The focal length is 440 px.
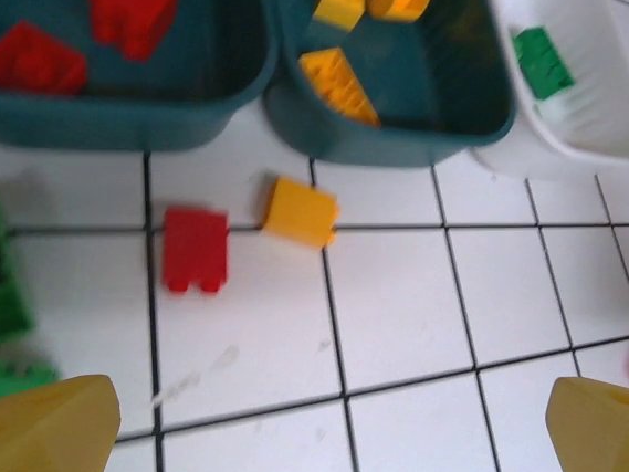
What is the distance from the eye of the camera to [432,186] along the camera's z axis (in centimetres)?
32.1

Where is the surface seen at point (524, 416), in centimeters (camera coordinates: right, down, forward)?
(14.3, 12.3, 29.1)

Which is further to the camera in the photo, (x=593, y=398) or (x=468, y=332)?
(x=468, y=332)

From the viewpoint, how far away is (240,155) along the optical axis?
10.46 inches

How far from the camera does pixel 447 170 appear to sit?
33.1cm

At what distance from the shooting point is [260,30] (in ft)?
0.736

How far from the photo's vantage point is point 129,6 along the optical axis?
0.228 m

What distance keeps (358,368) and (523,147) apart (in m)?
0.190

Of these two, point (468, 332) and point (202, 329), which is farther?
point (468, 332)

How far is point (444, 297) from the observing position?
0.295 meters

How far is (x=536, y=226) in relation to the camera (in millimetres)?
355

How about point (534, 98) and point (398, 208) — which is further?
point (534, 98)

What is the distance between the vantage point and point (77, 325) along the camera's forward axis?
0.206 metres

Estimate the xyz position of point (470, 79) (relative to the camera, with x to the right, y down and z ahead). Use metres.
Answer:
(0.113, -0.114, 0.313)

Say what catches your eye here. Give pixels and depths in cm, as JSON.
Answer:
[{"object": "containers", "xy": [108, 121], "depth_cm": 18.9}]

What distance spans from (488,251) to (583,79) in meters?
0.211

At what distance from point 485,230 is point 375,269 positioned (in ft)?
0.351

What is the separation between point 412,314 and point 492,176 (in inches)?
5.74
